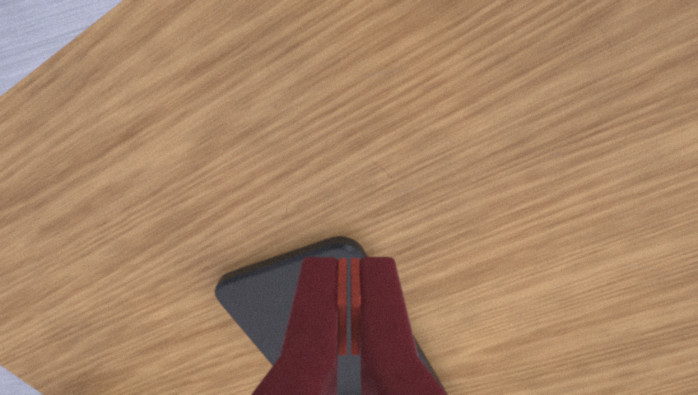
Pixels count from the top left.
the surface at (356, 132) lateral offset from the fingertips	3 mm right
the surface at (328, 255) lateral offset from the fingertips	8 mm left
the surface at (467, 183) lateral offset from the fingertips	46 mm right
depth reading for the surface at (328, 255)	199 mm
